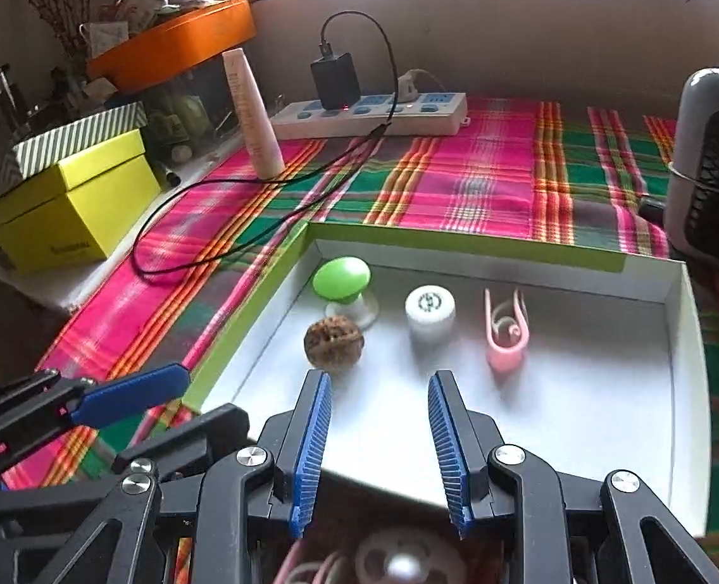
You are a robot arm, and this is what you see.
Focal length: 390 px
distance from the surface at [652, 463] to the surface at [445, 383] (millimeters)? 123
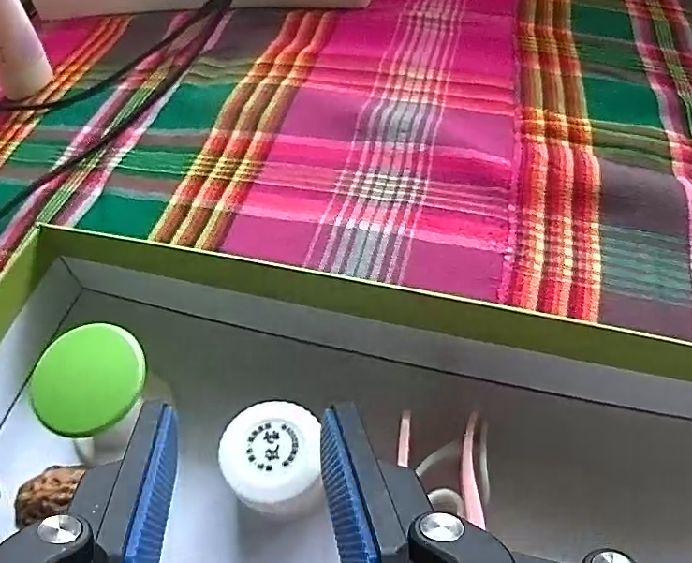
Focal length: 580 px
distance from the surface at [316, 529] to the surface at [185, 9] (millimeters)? 312
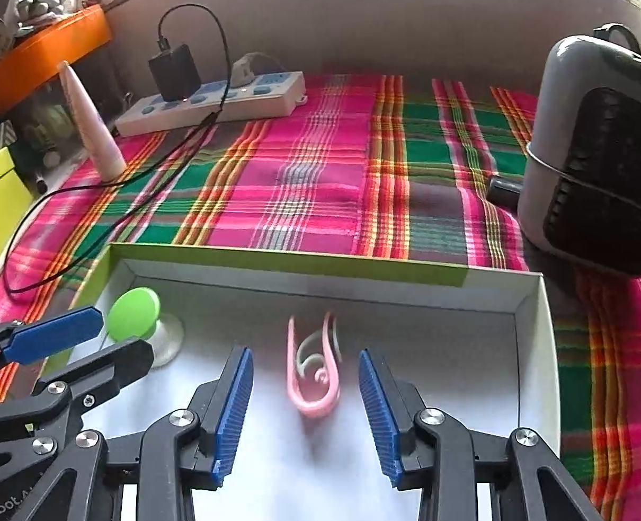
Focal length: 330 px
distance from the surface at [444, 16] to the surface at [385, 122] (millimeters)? 219
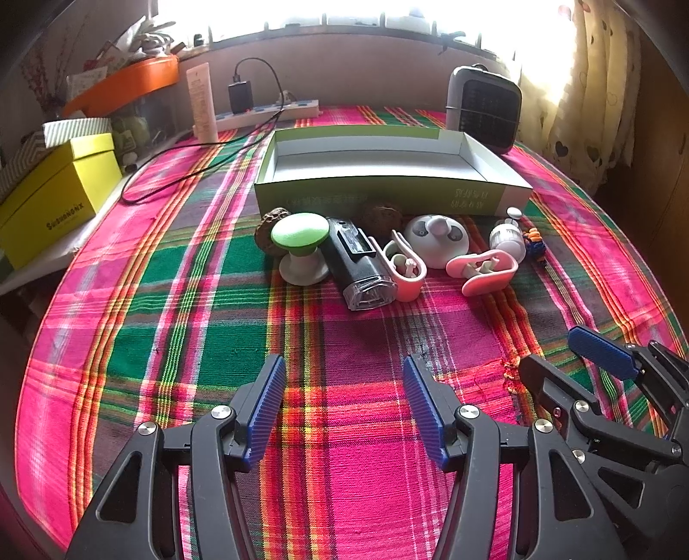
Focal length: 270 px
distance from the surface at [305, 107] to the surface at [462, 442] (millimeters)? 523
